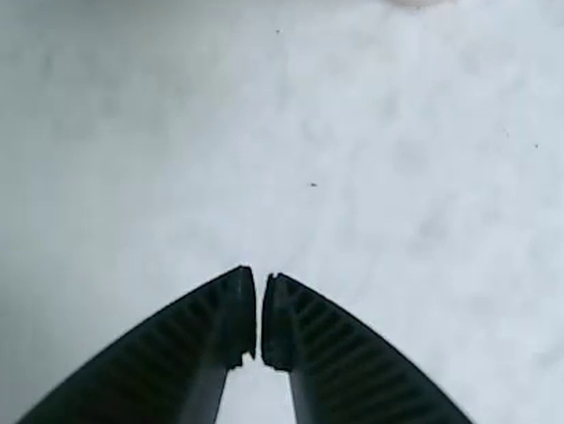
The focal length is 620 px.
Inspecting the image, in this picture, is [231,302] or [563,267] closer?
[231,302]

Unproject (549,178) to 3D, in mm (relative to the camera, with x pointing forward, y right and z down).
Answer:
(229, 99, -13)

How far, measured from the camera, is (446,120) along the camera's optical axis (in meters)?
0.226

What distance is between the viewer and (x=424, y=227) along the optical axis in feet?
0.743

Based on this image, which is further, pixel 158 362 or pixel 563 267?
pixel 563 267

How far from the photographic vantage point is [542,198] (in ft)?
0.750

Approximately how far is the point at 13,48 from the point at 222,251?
10.3 cm

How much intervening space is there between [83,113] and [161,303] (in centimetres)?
7.3

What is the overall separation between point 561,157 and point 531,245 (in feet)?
0.113

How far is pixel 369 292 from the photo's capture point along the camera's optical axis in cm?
22.6

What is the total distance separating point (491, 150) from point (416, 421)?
6.26 inches

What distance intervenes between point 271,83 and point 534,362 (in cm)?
14.0

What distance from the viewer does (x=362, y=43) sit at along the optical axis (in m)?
0.224

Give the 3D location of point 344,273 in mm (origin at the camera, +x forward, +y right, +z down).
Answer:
(225, 23, 22)

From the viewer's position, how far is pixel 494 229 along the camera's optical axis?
0.228 m

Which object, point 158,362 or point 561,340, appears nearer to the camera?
point 158,362

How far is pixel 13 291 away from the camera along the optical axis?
0.720 feet

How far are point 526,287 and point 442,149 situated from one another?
0.194ft

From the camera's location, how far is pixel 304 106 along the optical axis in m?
0.224

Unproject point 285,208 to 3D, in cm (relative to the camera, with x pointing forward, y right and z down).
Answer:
(22.4, 0.1, -0.1)

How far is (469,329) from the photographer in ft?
0.748
